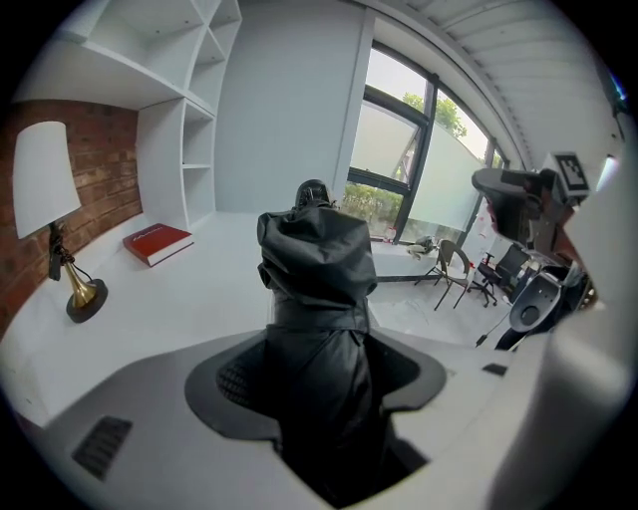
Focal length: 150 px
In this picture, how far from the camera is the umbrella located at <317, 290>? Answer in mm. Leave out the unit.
90
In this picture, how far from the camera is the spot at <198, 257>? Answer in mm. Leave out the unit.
384
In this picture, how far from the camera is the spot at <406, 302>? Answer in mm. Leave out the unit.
1557
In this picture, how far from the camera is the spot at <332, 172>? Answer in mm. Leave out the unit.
1048
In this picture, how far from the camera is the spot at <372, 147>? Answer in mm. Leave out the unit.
1337
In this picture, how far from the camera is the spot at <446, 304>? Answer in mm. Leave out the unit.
1609
